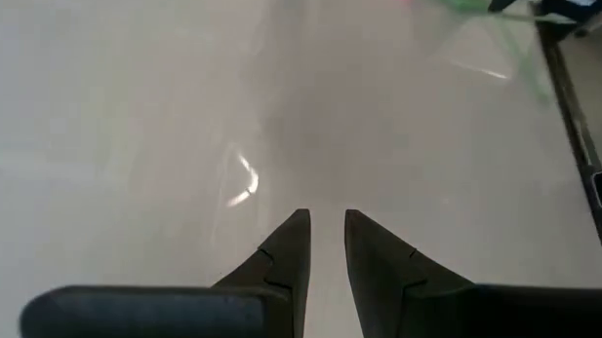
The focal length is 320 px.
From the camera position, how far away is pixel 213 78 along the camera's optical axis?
0.907ft

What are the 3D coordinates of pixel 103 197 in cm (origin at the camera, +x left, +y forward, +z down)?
(13.7, 21.8, 2.0)

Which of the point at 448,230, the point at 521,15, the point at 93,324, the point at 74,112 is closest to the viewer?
the point at 93,324

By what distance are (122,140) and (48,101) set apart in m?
0.060

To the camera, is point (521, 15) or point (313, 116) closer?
point (313, 116)

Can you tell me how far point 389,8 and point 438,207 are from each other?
0.245 metres

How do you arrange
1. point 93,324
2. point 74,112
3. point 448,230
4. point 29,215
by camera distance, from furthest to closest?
1. point 448,230
2. point 74,112
3. point 29,215
4. point 93,324

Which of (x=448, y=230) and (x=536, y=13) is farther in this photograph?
(x=536, y=13)

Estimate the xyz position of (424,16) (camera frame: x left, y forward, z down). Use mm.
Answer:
(-154, 392, -191)

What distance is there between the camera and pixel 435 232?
28.3cm

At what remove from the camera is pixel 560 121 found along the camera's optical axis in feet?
1.287

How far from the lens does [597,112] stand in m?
0.438

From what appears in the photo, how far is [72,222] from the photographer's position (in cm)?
20.8

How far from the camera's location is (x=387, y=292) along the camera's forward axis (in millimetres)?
66

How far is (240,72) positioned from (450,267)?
0.834 ft

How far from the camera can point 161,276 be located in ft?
0.691

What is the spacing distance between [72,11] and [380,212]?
0.311 metres

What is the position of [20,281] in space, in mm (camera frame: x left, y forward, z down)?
(170, 189, 68)

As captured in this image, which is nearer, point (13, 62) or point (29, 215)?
point (29, 215)

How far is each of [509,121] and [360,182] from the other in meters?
0.221

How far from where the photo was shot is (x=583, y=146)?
15.24 inches

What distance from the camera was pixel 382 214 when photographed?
10.80 inches

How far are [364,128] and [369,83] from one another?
0.179 feet
